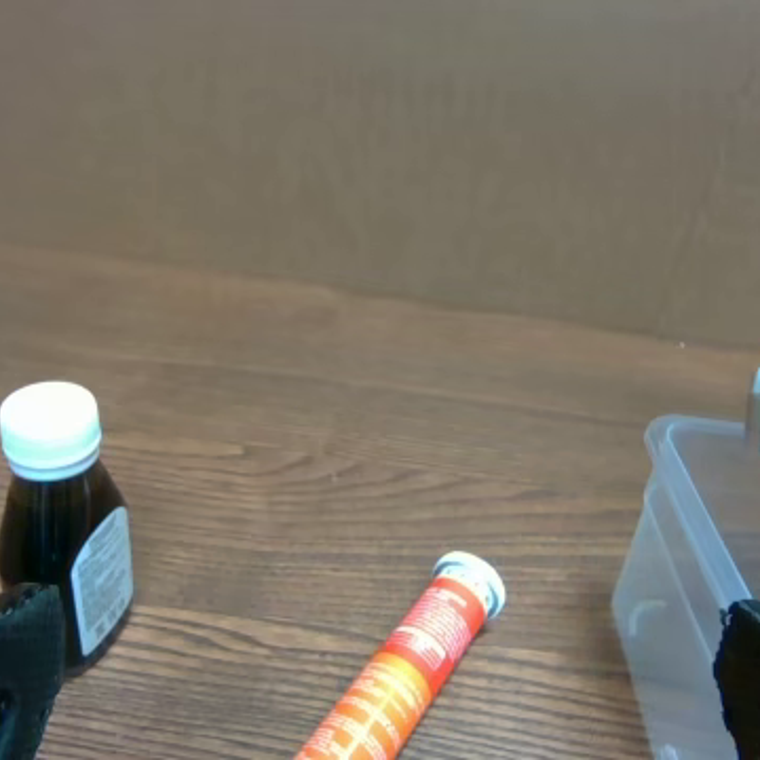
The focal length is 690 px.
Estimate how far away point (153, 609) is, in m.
0.291
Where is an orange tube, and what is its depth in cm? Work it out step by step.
Pixel: (370, 725)
Edges: (379, 652), (435, 693)
Apparent size = √((435 - 379)² + (693 - 652)²) = 69 px
Physical size ≈ 2.5 cm
Distance from the camera = focal length × physical size / apparent size = 690 × 2.5 / 69 = 25.0 cm
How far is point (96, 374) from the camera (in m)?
0.444
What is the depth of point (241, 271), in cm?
61.4
